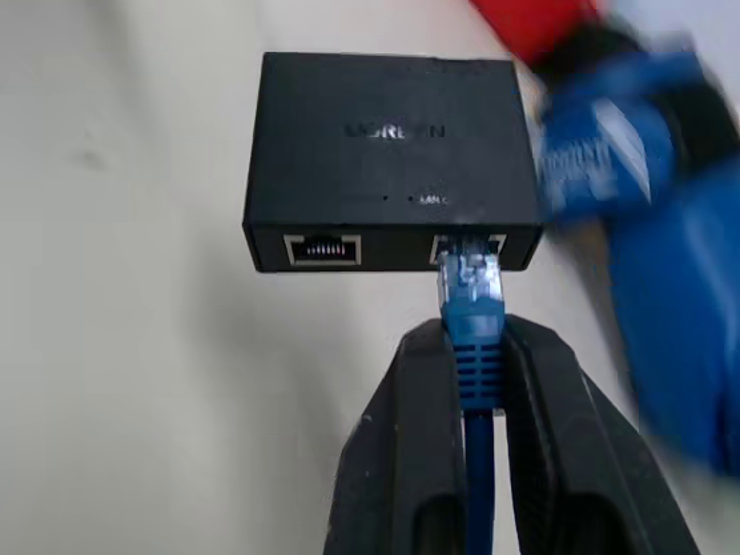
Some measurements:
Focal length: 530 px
width of the small black plastic box @ [386, 156] in scene: 56 mm
the small black plastic box @ [386, 156] depth from viewpoint: 106 mm
